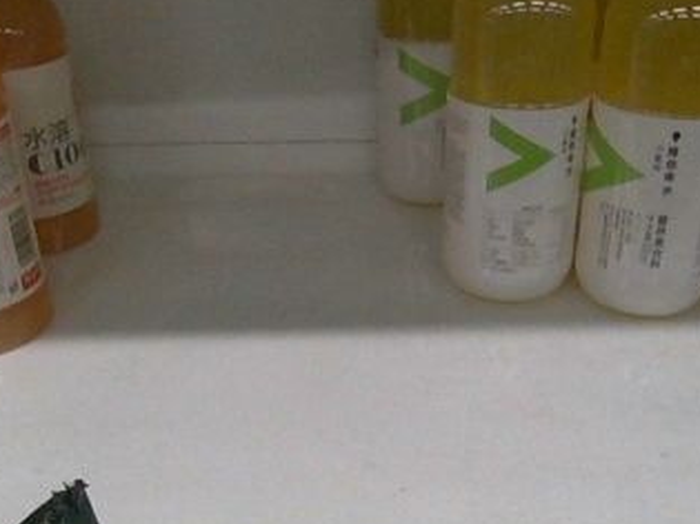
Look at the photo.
Q1. Can you measure point (656, 152) to point (116, 340) (millimetres)?
A1. Approximately 258 mm.

Q2. Point (263, 367) and point (50, 87): which one is nearer to the camera?
A2. Point (263, 367).

Q3. How far off is point (110, 434) from point (50, 87) (millimetres)?
A3. Approximately 203 mm.

